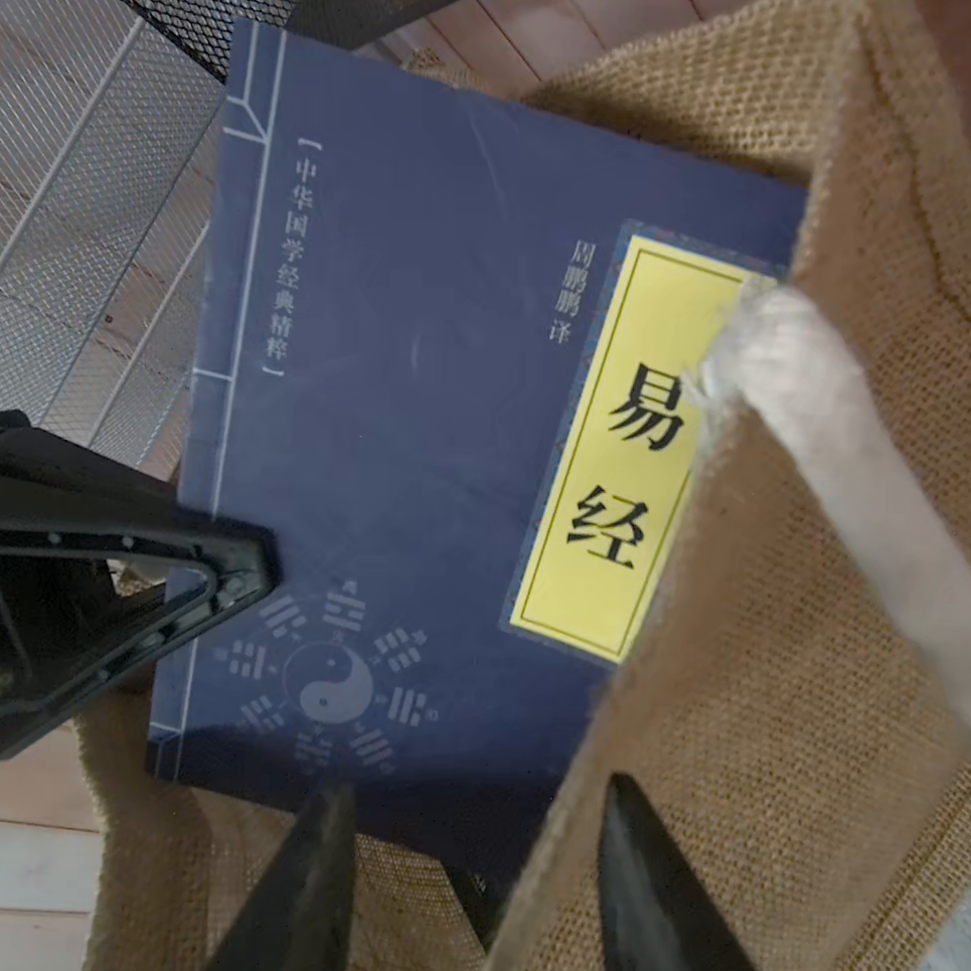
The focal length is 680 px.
The remaining forward travel before the fingers are even with the canvas bag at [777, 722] is 0.049 m.
The depth of the yellow title label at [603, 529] is 0.145 m.
Your fingertips get to the navy book if you move the hand 0.003 m left, 0.056 m up and 0.066 m forward.
To line the gripper up with the yellow title label, it should move 0.024 m right and 0.006 m up.
Relative to the jaws, the side-to-side position of the canvas bag is 0.067 m right.
